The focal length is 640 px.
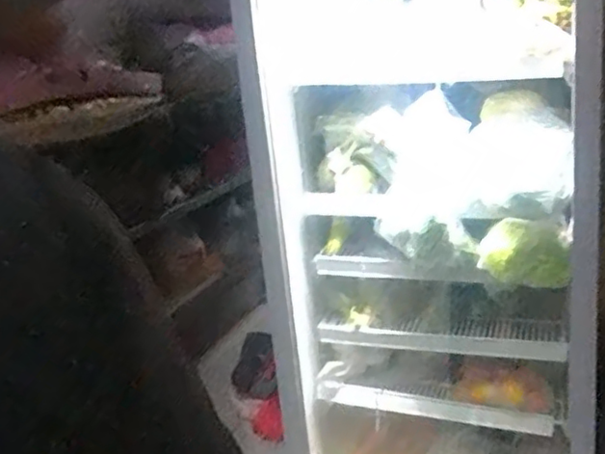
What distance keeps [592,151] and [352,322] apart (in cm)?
53.3

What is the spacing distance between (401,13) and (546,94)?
0.29 m

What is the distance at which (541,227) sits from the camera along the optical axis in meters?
0.98

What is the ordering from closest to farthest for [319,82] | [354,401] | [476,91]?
1. [476,91]
2. [319,82]
3. [354,401]

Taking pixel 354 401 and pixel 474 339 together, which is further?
pixel 354 401

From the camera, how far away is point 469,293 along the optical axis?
45.25 inches

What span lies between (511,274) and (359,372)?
38.2 cm

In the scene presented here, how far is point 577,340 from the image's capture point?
1.09 metres

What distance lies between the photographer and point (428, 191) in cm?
108.7

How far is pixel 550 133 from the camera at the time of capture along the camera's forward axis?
0.98 m

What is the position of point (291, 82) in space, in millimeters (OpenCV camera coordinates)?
(-16, -261, 1146)

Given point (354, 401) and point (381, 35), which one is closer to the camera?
point (381, 35)

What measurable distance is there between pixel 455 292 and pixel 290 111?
1.472 feet

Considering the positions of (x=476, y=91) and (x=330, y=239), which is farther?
(x=330, y=239)

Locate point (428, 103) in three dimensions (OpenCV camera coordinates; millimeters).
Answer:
(211, -204, 1028)

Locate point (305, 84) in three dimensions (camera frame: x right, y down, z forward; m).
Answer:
(0.009, -0.255, 1.131)

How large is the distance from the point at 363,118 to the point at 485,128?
212 mm

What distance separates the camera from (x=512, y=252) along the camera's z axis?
3.342ft

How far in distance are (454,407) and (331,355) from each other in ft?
0.83

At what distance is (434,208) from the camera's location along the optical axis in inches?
42.95

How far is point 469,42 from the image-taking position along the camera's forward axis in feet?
3.42

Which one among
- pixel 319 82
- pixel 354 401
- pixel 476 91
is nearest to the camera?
pixel 476 91

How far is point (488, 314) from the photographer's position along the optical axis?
114.5cm
